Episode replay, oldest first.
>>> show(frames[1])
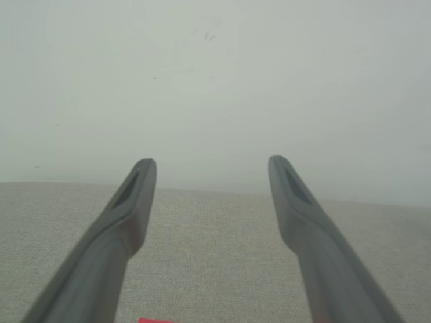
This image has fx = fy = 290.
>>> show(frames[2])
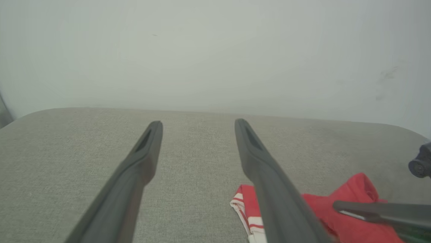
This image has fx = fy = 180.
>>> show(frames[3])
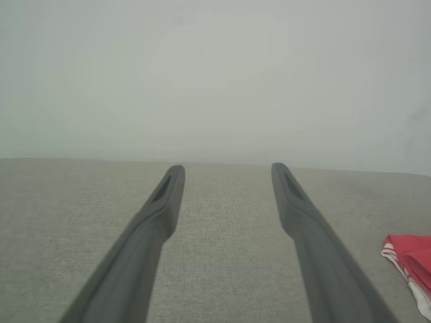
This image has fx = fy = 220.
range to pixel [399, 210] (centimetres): 33.9
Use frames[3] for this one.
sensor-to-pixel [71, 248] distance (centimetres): 25.0
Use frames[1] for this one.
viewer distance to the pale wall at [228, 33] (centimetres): 55.5
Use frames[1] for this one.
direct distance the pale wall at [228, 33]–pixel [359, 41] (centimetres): 27.2
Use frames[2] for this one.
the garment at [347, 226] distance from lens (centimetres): 17.3
